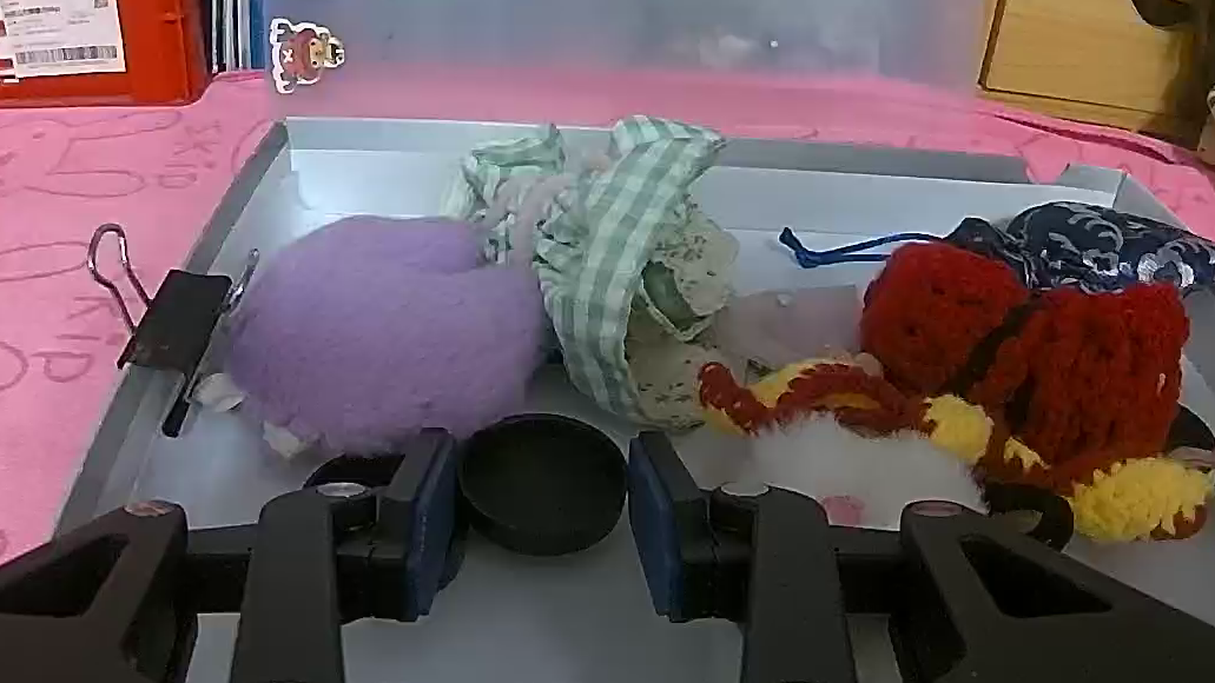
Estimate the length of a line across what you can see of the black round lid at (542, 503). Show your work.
True size ≈ 2.8 cm
Endpoints: (542, 413), (542, 557)
Size in pixels = 557 - 413 = 144 px
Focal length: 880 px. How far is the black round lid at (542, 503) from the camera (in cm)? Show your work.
Distance from the camera = focal length × true size / size in pixels = 880 × 2.8 / 144 = 17.1 cm
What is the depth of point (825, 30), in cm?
37.6
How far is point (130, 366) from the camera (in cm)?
15.9
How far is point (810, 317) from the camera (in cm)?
22.2
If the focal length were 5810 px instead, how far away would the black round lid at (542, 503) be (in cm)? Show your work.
Distance from the camera = focal length × true size / size in pixels = 5810 × 2.8 / 144 = 113.0 cm
